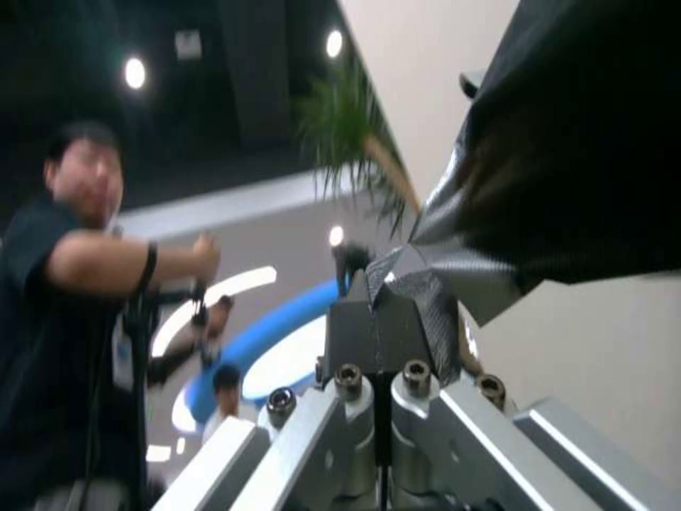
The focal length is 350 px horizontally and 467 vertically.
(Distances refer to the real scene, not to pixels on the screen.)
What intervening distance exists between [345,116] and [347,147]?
0.351 ft

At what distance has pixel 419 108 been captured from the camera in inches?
31.22

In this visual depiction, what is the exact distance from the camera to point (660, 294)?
34.7 centimetres

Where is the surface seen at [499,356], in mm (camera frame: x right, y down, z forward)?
(285, 134, 620)

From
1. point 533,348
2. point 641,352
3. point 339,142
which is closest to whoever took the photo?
point 641,352

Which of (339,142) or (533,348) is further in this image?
(339,142)

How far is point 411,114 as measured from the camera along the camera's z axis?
83.7 cm

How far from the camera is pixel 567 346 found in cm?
46.9

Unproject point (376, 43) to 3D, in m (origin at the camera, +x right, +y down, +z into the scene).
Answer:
(0.101, -0.457, 0.978)

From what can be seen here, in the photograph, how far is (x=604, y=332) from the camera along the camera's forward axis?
16.31 inches

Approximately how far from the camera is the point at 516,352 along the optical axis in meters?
0.570

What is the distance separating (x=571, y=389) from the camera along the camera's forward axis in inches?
18.71

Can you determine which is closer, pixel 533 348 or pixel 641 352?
pixel 641 352

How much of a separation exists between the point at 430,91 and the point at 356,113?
86.0 cm

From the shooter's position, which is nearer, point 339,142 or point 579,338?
point 579,338

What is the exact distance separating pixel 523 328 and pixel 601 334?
0.436ft

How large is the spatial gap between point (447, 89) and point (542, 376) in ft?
1.394

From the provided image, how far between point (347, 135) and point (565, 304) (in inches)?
50.20

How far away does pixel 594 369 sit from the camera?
0.435 metres

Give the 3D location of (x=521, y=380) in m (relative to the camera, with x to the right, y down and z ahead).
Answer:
(0.301, 0.153, 0.570)

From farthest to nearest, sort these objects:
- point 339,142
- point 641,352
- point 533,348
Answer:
point 339,142
point 533,348
point 641,352

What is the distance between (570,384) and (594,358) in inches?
2.19

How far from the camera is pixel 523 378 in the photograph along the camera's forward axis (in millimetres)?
567
